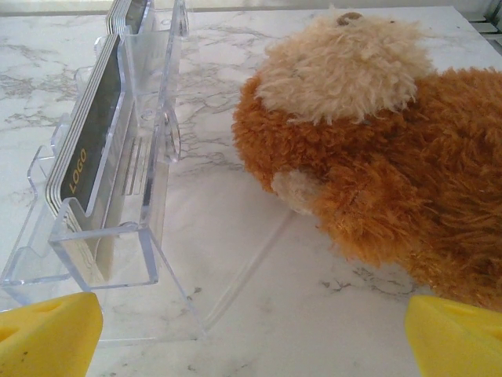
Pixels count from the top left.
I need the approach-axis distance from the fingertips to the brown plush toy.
0.053m
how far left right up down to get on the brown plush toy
Right: 0.049m, then up: 0.037m
